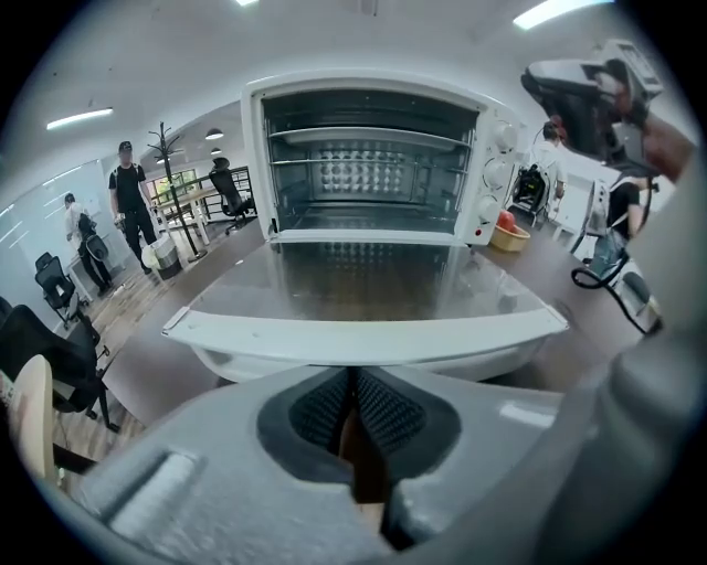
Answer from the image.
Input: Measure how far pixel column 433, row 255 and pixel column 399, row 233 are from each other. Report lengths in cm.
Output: 7.5 cm.
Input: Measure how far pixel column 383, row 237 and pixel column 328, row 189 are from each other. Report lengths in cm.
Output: 28.2 cm.
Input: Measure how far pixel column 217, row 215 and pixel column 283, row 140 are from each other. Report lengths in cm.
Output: 370.6 cm.
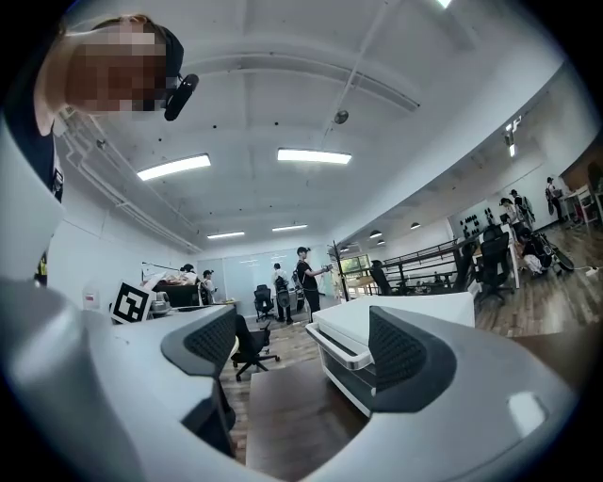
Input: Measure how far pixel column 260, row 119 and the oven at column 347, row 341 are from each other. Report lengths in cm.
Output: 281.2 cm.
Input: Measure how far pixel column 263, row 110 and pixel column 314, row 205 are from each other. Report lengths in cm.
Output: 374.4 cm.
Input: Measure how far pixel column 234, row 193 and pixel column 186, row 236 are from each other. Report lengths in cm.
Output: 253.9 cm.
